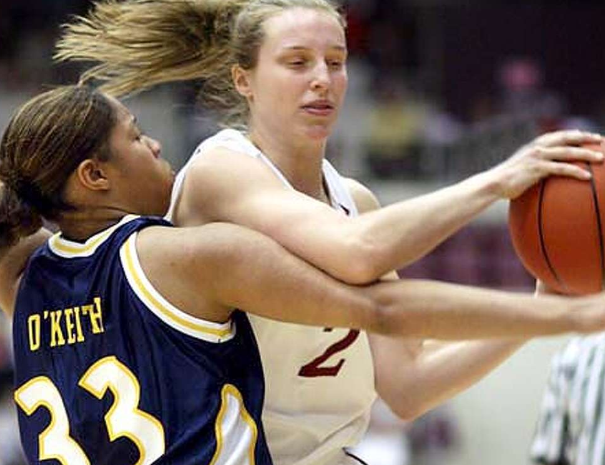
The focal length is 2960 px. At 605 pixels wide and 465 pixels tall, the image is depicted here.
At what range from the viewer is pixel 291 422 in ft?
22.1

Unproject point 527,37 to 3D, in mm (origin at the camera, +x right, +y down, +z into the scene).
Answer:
(1977, -1716, 26056)

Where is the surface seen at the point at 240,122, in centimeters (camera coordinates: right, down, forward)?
(-15, -27, 729)

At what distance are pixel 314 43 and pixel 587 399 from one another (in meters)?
3.25

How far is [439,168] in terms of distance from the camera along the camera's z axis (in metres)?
23.2

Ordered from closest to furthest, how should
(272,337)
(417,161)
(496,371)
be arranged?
(272,337) → (496,371) → (417,161)

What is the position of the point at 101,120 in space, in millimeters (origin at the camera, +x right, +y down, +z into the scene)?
(-427, -237, 6297)

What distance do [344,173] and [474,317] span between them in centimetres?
1659

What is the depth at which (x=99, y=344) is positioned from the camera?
6.07m

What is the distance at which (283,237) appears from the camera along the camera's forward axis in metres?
5.89

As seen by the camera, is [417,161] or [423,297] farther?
[417,161]

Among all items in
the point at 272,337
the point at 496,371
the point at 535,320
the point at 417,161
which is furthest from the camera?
the point at 417,161

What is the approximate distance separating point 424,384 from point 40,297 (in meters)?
1.17

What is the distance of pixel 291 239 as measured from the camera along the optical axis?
587cm

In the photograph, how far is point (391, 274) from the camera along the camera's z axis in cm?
688

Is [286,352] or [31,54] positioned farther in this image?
[31,54]

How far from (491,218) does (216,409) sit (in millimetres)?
15240

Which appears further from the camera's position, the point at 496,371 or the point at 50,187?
the point at 496,371

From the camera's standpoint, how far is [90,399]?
6060 mm

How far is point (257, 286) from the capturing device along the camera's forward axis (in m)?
5.81

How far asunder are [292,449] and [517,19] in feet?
64.2

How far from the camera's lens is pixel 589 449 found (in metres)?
9.54

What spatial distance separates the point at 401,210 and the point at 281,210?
32cm
